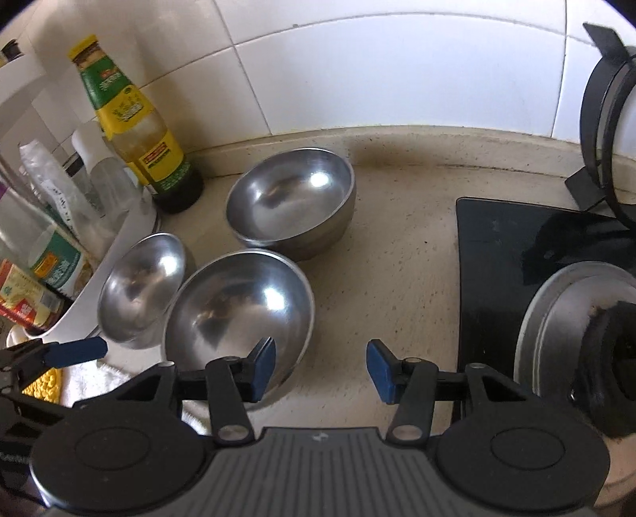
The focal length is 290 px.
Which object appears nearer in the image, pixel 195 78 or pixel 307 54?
pixel 307 54

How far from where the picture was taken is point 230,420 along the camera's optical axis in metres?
0.06

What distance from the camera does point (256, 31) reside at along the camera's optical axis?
20.9cm

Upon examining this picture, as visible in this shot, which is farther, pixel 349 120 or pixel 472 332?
pixel 349 120

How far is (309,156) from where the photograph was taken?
25.2cm

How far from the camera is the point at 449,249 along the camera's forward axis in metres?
0.23

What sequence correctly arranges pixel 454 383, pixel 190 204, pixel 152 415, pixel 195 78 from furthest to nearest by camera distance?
1. pixel 190 204
2. pixel 195 78
3. pixel 454 383
4. pixel 152 415

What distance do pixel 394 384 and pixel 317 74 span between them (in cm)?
27.9

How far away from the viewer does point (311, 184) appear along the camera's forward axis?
0.26 meters

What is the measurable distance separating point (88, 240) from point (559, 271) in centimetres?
47.6

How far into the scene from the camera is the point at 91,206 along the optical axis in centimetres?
26.4

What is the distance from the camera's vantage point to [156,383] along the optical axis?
0.08 metres

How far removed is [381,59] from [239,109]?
0.554 feet

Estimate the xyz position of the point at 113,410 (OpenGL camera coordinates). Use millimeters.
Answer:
(-49, -32, -53)

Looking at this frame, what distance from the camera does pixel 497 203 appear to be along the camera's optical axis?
23.5cm

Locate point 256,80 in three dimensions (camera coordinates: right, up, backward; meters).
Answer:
(-0.064, 0.204, -0.259)

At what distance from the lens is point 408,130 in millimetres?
266

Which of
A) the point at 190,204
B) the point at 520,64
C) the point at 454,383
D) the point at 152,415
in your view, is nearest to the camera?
the point at 152,415

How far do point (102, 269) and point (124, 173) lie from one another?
0.15 meters

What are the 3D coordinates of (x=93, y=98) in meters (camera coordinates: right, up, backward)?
(-0.242, 0.191, -0.207)

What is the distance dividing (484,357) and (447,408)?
0.04 metres

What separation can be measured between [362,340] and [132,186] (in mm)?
337

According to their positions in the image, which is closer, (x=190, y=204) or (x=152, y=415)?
(x=152, y=415)
